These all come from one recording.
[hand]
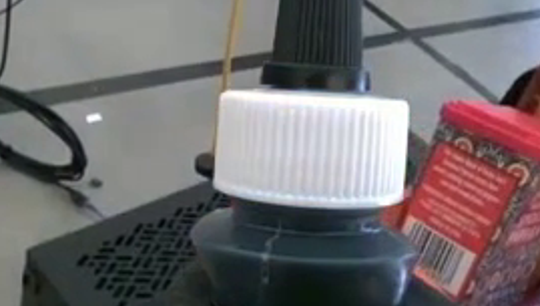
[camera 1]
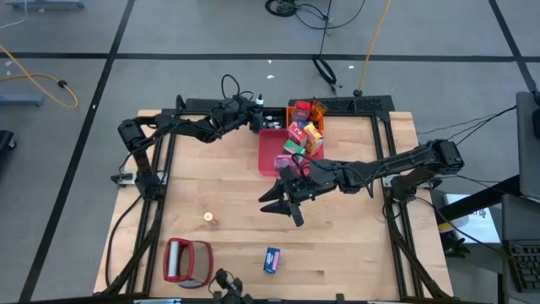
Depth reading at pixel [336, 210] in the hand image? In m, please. about 0.085 m
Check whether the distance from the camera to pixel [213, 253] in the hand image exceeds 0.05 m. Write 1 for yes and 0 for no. 1
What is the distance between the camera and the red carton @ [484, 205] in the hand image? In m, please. about 0.235 m
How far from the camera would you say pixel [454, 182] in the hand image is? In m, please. about 0.242 m
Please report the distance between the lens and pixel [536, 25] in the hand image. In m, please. about 3.254 m
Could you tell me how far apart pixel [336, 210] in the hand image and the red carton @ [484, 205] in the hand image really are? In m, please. about 0.165 m
